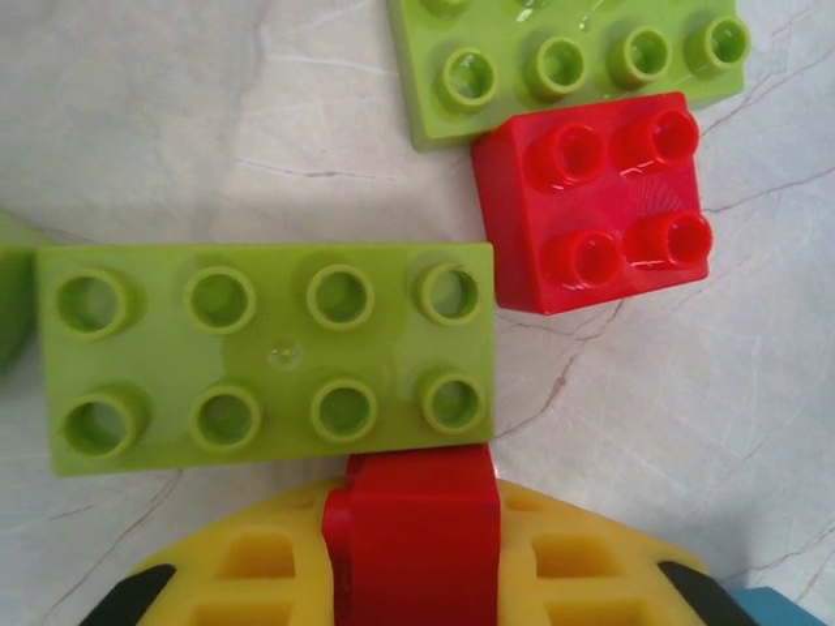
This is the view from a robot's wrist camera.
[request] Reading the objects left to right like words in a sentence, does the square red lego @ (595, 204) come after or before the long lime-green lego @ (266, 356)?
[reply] after
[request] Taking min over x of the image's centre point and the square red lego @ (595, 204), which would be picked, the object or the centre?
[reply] the centre
